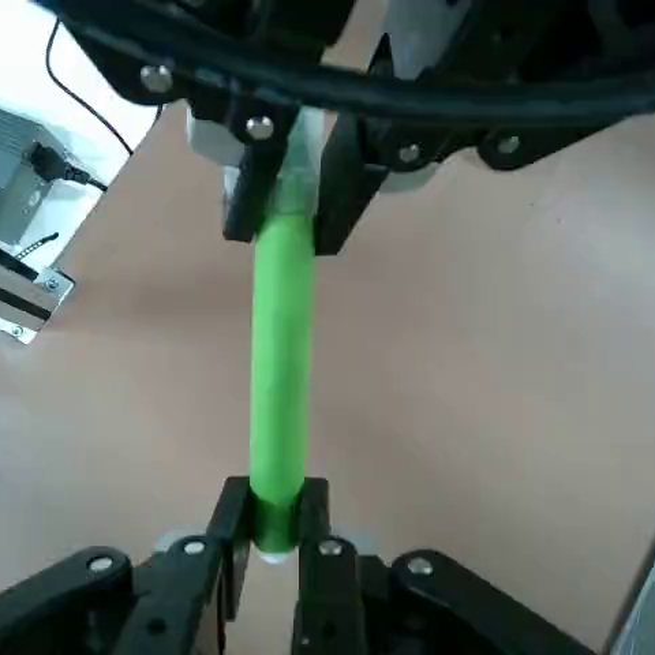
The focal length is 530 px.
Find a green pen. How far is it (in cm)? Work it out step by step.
Pixel: (284, 355)
Edges: (251, 331), (310, 334)
Apparent size = √((310 − 251)² + (334 − 331)²) = 59 px
Actual size ≈ 1.4 cm
Depth = focal length × actual size ÷ apparent size = 530 × 1.4 ÷ 59 = 12.6 cm
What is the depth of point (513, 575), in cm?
42.8
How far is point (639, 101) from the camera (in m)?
0.08
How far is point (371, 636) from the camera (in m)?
0.08
